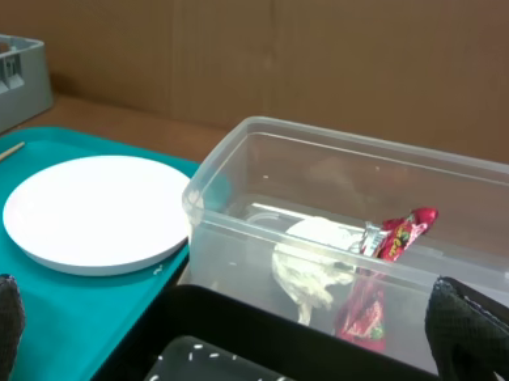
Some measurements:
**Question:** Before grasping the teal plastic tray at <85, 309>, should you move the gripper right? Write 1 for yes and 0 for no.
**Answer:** 0

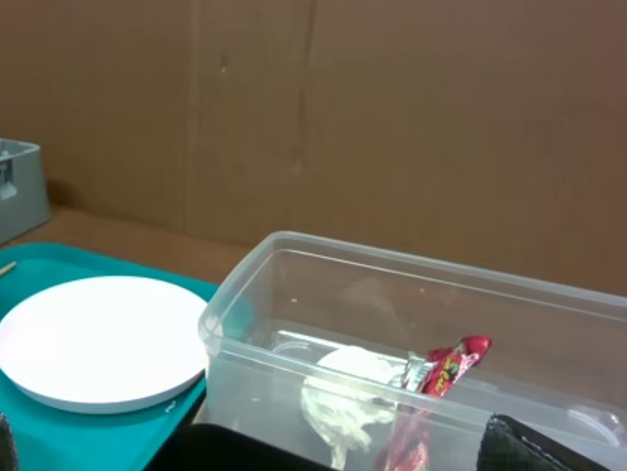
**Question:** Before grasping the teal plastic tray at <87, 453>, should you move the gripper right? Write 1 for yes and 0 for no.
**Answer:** 0

